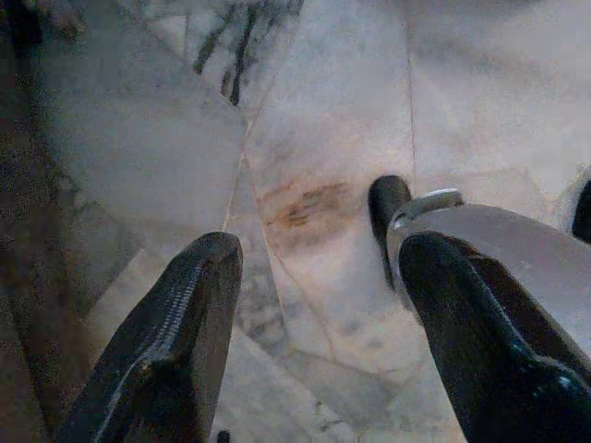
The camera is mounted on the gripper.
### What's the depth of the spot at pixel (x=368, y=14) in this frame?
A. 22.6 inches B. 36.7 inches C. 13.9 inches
A. 22.6 inches

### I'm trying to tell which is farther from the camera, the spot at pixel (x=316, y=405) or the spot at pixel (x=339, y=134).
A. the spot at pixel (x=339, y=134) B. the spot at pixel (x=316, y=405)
B. the spot at pixel (x=316, y=405)

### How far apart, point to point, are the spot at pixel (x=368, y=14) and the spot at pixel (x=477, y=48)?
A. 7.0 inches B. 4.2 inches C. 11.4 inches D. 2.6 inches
A. 7.0 inches

